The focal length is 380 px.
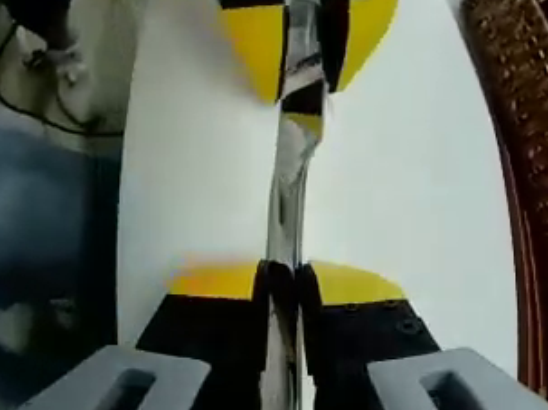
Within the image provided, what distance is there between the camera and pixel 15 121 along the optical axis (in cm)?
31.6

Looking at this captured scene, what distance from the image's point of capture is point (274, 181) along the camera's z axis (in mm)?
143

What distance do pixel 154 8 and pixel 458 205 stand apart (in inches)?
6.47

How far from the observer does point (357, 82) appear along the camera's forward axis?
16.6cm

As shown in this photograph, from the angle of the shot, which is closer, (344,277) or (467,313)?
(344,277)

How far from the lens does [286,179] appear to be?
14.4 centimetres

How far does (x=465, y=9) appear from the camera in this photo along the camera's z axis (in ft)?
0.668

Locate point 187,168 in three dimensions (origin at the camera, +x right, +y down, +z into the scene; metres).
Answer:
(-0.031, -0.012, 0.135)

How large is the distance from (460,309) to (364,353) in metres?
0.098

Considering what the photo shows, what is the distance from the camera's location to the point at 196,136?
139 millimetres

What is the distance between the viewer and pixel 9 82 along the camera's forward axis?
2.437 feet

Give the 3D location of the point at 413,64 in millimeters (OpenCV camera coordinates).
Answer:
(73, -70, 180)

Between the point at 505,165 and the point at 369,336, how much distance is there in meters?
0.151

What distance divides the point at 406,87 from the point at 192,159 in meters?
0.109

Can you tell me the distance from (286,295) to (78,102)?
854mm

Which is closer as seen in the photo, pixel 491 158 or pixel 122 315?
pixel 122 315

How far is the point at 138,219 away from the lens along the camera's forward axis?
4.93 inches

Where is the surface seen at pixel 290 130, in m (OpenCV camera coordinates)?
(0.006, -0.029, 0.149)

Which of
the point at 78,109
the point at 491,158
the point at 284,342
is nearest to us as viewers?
the point at 284,342

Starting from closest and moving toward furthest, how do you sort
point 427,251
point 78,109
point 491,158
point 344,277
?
1. point 344,277
2. point 427,251
3. point 491,158
4. point 78,109

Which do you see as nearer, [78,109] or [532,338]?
[532,338]

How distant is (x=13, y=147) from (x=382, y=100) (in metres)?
0.310

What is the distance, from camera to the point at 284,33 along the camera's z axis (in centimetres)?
11.8
